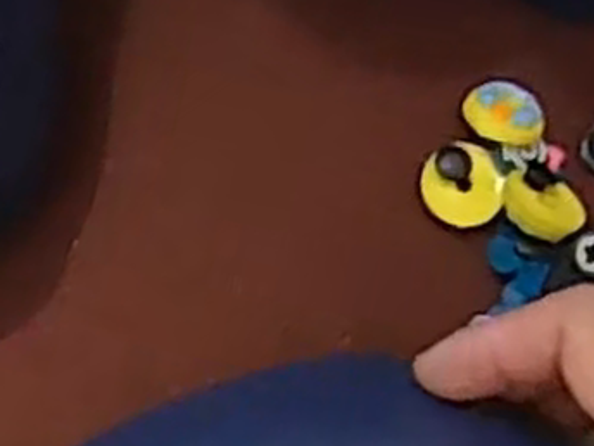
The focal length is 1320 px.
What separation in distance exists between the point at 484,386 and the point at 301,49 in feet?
0.474

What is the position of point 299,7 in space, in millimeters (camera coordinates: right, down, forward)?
(1, -66, 404)

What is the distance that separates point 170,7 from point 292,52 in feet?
0.132

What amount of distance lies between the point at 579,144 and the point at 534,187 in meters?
0.024

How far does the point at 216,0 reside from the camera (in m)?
0.403

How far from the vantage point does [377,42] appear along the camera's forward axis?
0.400 m

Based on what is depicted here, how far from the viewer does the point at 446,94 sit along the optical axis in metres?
0.393

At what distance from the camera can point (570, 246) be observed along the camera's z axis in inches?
14.83

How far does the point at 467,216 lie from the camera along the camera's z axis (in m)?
0.382

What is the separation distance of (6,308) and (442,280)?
12.7 cm

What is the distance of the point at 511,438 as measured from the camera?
299mm

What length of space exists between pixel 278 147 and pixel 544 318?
0.432 ft

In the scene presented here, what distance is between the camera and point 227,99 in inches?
15.60

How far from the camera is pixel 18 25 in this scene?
1.100 feet

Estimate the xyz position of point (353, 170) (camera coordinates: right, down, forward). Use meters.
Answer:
(0.016, -0.016, 0.389)

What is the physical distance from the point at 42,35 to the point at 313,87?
8.6 cm

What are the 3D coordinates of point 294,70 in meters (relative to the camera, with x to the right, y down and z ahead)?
(-0.001, -0.046, 0.398)

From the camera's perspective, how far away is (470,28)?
0.400 metres
